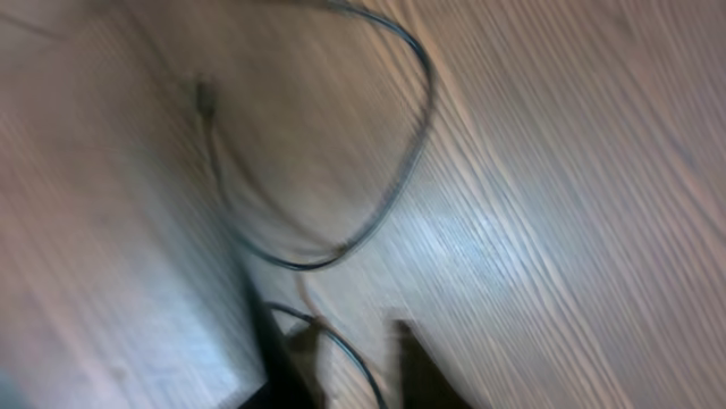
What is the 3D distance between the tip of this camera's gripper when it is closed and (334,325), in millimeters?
205

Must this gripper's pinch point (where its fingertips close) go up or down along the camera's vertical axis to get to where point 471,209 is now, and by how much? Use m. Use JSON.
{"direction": "up", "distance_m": 0.030}

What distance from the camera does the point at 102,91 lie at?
0.860 feet

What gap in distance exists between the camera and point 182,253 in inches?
11.07

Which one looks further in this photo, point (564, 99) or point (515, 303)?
point (515, 303)

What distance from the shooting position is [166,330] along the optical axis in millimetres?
291

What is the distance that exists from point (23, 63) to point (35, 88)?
1.8 centimetres

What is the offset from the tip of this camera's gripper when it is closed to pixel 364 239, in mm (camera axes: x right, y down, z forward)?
(1, -8, 183)

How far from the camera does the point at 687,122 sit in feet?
0.864

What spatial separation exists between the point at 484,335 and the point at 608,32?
0.781ft

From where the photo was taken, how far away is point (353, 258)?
28.1cm

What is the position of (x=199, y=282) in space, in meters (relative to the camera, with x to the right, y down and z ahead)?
(-0.128, 0.060, 0.285)

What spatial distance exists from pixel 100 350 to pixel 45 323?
4.7 cm

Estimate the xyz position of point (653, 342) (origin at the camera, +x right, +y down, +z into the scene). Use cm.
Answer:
(23.1, 10.9, 29.1)

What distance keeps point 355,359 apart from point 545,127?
0.227 metres

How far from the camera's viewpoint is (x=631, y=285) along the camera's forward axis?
0.283m

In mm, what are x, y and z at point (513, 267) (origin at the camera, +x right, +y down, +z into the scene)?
(114, 48, 281)

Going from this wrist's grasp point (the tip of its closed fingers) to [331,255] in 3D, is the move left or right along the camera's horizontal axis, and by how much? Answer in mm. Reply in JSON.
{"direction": "left", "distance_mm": 24}

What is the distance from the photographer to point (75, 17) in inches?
10.01

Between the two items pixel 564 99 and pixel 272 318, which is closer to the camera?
pixel 564 99

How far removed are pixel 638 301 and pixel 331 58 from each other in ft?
0.976

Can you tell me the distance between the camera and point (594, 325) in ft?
0.947

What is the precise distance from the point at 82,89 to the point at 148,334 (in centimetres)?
19.1

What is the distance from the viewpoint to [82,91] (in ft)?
0.861

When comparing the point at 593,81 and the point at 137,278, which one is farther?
the point at 137,278
